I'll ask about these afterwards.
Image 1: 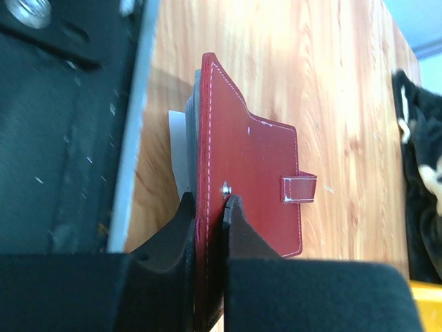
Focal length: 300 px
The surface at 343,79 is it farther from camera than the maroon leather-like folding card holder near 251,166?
yes
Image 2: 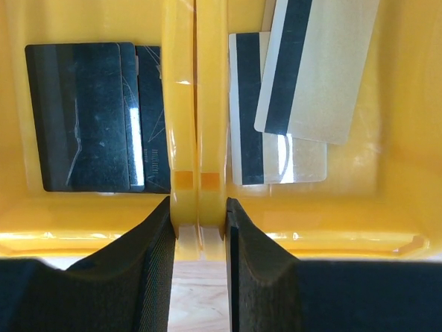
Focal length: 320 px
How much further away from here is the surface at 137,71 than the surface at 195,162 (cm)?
roughly 7.0 centimeters
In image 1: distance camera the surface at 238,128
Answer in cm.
roughly 15.1 centimeters
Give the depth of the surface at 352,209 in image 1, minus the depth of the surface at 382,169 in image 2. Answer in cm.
12.1 centimeters
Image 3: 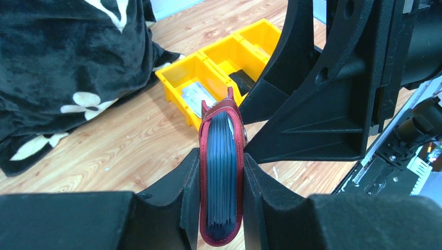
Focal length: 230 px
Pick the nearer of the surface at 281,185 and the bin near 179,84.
the surface at 281,185
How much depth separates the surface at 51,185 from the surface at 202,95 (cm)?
roughly 13.3 centimeters
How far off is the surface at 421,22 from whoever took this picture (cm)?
roughly 12.3 centimeters
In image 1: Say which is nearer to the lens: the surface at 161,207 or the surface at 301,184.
the surface at 161,207
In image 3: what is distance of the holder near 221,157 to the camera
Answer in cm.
roughly 12.2 centimeters
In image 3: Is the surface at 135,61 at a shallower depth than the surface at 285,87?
no
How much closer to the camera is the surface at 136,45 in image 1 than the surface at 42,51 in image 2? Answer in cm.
2.9 centimeters
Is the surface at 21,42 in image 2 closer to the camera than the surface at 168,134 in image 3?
yes
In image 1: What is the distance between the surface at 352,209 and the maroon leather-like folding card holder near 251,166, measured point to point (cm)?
roughly 20.6 centimeters
